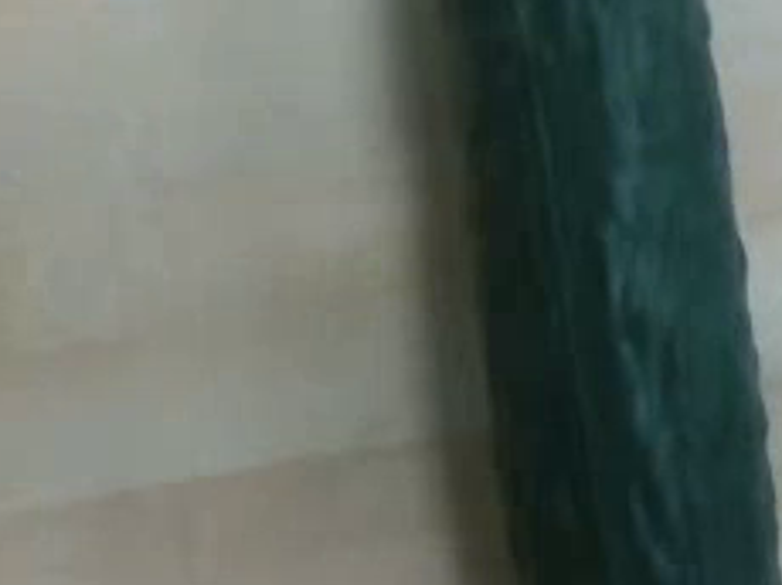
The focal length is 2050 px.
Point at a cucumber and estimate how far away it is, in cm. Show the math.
Position in the image: (610, 256)
Edge pixels: (488, 338), (744, 301)
Apparent size = √((744 - 488)² + (338 - 301)²) = 259 px
True size ≈ 3.6 cm
Distance from the camera = focal length × true size / apparent size = 2050 × 3.6 / 259 = 28.5 cm
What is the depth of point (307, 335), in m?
0.32
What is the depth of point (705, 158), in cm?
29.1
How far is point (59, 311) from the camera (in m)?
0.32
